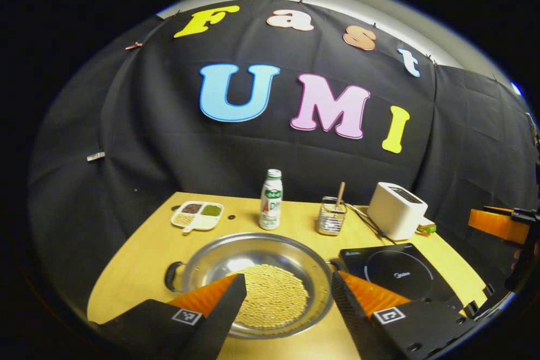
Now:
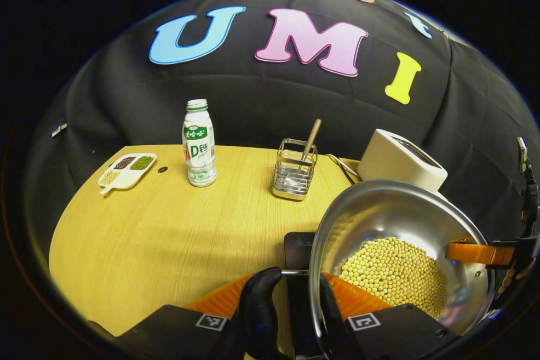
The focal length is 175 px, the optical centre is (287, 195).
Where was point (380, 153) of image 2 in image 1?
[381, 200]
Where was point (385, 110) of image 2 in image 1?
[383, 162]
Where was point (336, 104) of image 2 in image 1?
[348, 163]
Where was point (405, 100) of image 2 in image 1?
[398, 150]
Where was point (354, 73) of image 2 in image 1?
[360, 135]
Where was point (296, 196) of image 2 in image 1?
[334, 233]
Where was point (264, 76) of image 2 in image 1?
[297, 143]
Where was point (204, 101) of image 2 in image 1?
[279, 172]
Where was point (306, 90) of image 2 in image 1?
[327, 154]
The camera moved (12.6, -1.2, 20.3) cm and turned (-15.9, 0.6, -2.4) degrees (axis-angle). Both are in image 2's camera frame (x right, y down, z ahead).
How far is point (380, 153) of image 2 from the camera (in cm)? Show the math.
Same point in image 1: (381, 200)
Lens distortion: too large to triangulate
Estimated depth ≈ 37.6 cm
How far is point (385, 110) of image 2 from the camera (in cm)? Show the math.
Same point in image 1: (383, 162)
Lens distortion: too large to triangulate
Estimated depth ≈ 56.2 cm
